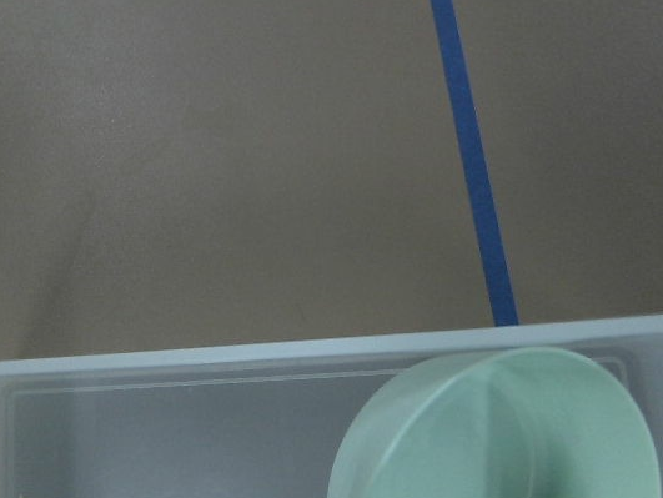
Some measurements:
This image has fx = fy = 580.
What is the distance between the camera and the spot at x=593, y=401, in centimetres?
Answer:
22.0 cm
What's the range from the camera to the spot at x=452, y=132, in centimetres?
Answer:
27.0 cm
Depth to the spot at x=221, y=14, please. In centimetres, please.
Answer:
30.0 cm
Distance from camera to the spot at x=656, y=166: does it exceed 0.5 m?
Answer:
no
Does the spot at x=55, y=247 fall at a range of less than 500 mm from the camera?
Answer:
yes
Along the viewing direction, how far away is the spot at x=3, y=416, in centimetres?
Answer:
28.9 cm
